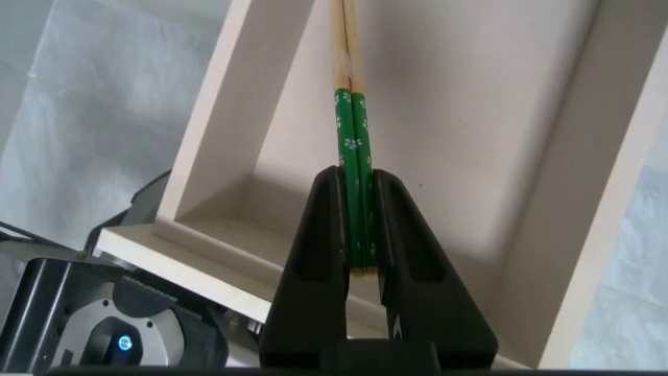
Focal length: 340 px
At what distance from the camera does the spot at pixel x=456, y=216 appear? approx. 40.5cm
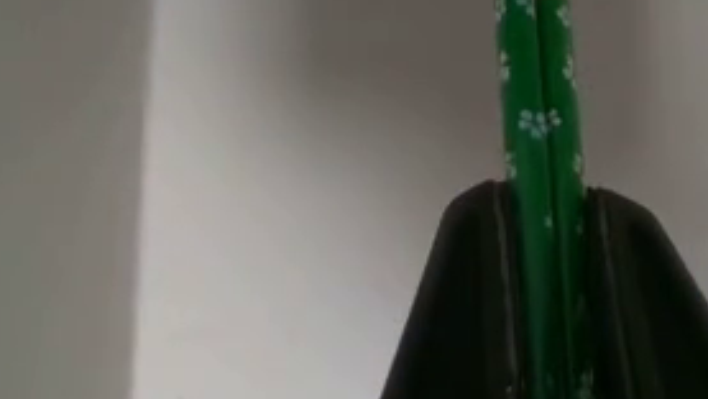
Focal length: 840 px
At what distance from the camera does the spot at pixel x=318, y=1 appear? approx. 23.1cm
